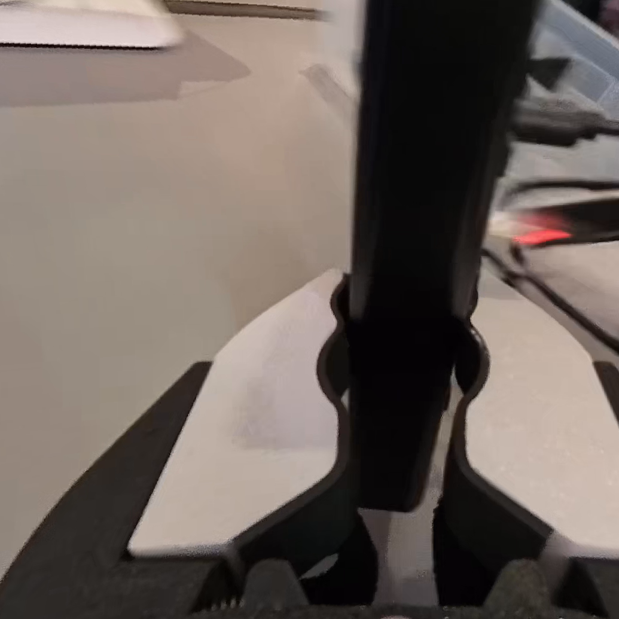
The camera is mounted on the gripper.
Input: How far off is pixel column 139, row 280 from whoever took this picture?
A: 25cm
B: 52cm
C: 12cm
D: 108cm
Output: A
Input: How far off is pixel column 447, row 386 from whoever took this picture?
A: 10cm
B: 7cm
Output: A
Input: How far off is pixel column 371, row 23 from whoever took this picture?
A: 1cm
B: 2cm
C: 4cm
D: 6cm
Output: D
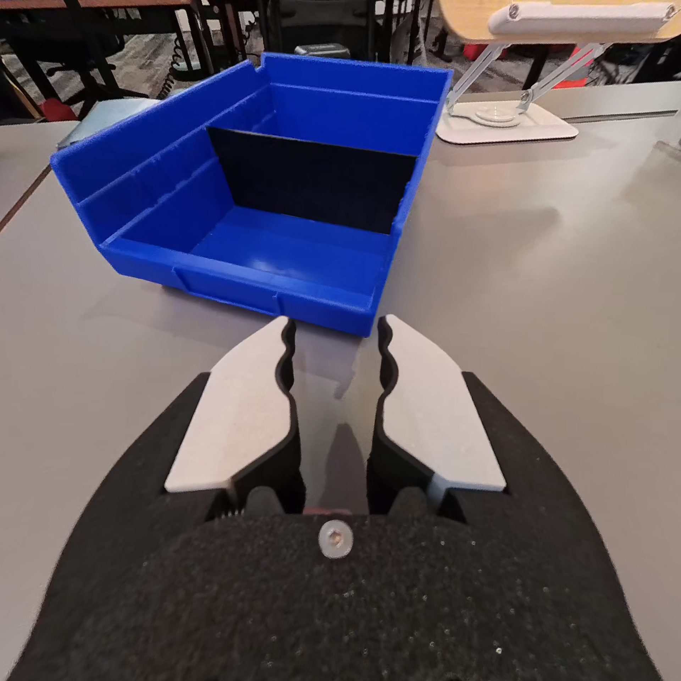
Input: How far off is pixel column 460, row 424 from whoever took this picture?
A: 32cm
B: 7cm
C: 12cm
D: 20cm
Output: B
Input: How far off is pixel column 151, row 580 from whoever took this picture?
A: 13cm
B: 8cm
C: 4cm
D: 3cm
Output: C
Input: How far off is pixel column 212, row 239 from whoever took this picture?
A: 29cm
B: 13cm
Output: A
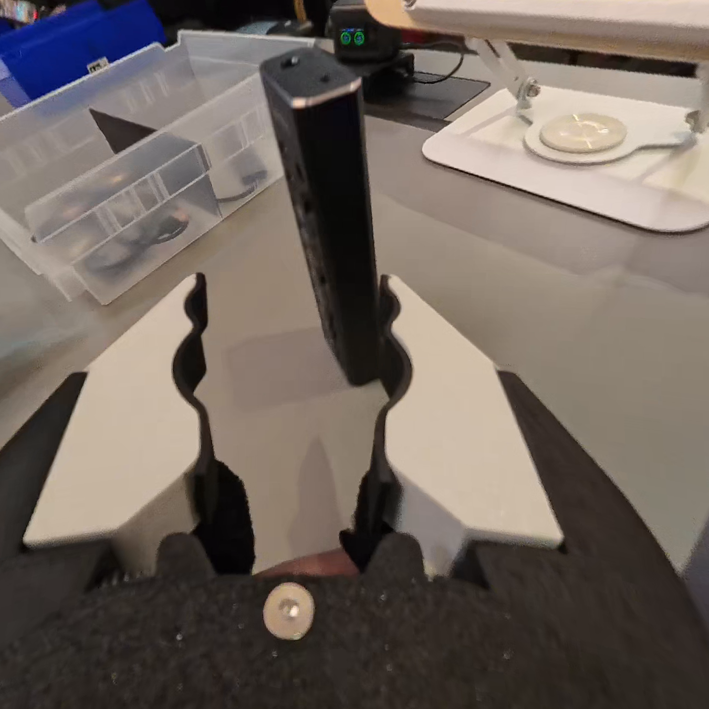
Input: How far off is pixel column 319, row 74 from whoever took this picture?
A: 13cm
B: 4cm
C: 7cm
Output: A
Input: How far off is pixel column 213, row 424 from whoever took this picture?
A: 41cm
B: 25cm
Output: B
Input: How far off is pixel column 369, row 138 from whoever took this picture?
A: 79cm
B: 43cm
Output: B
